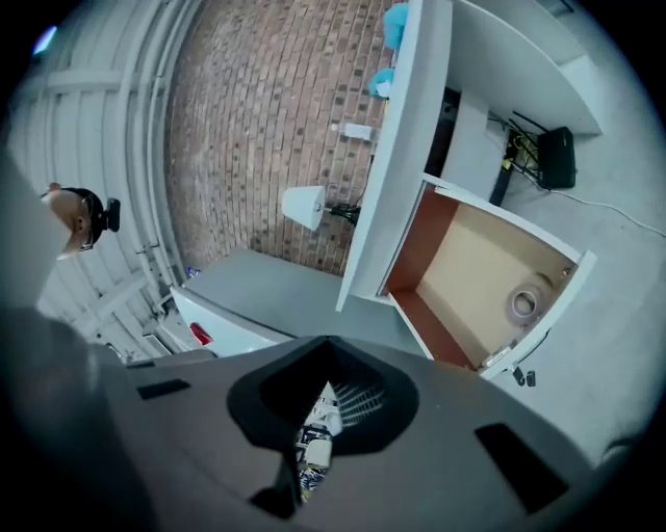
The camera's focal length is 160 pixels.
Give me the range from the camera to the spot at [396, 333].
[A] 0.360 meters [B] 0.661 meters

[B]

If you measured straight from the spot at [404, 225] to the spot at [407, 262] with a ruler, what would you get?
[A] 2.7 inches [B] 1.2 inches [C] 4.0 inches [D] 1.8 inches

[C]

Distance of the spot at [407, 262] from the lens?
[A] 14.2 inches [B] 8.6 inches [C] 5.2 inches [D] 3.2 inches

[A]

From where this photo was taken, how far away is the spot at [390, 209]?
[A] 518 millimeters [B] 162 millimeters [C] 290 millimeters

[C]

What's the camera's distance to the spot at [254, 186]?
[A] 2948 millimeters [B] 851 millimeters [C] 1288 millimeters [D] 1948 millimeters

[B]

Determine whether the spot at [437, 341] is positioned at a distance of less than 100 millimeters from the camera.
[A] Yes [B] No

[B]

